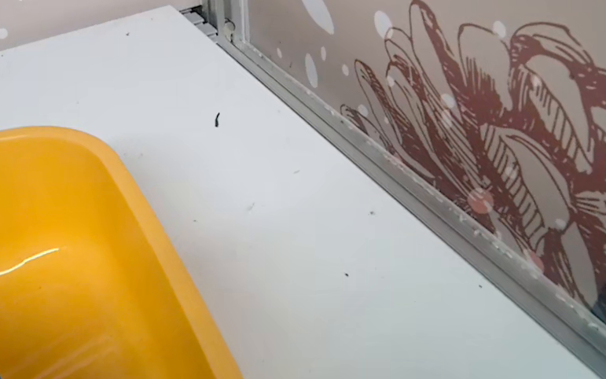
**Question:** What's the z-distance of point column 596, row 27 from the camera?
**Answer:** Roughly 25.7 cm.

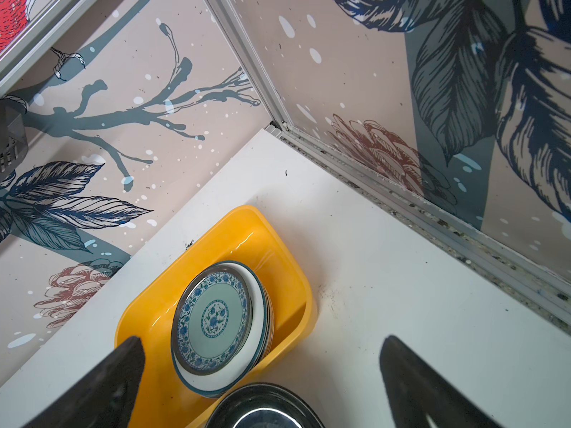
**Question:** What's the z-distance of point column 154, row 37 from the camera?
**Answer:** Roughly 45.7 cm.

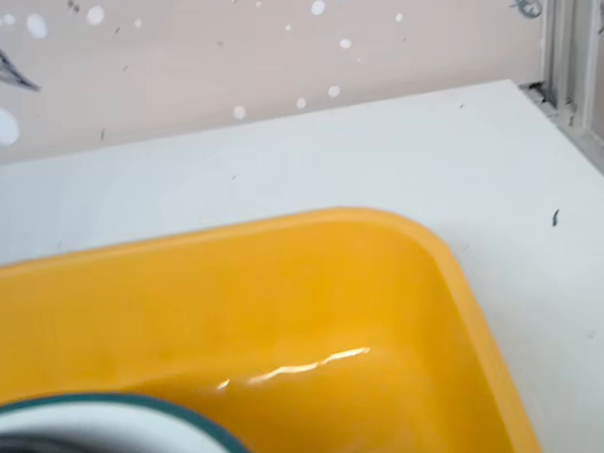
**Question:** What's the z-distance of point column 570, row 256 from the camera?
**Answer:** Roughly 30.8 cm.

